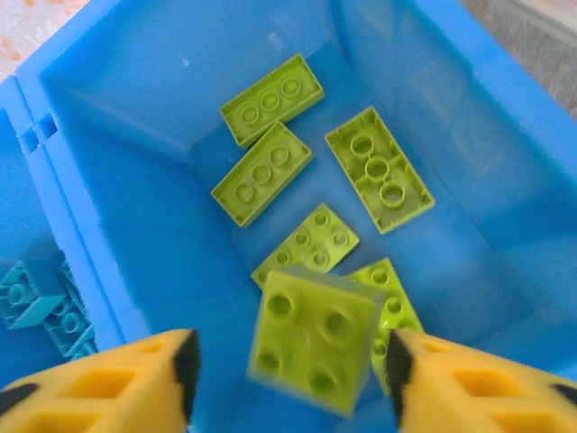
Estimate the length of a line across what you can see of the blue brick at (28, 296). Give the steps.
Physical span ~ 4.0 cm
Endpoints: (12, 267), (42, 320)
Span in the image = sqrt((42 - 12)**2 + (320 - 267)**2) = 61 px
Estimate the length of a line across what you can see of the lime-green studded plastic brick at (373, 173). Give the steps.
Physical span ~ 3.1 cm
Endpoints: (353, 185), (404, 155)
Span in the image = sqrt((404 - 353)**2 + (185 - 155)**2) = 59 px
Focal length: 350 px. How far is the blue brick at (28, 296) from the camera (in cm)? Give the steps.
Distance from the camera = focal length * physical span / span in the image = 350 * 4.0 / 61 = 23.0 cm
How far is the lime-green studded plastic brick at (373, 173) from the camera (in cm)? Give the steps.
Distance from the camera = focal length * physical span / span in the image = 350 * 3.1 / 59 = 18.4 cm
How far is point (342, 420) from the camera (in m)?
0.198
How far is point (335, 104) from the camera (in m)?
0.225
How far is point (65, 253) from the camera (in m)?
0.135
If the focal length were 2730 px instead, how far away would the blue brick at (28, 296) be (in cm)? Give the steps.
Distance from the camera = focal length * physical span / span in the image = 2730 * 4.0 / 61 = 179.0 cm
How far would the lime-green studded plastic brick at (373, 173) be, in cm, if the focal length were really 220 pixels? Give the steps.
Distance from the camera = focal length * physical span / span in the image = 220 * 3.1 / 59 = 11.6 cm
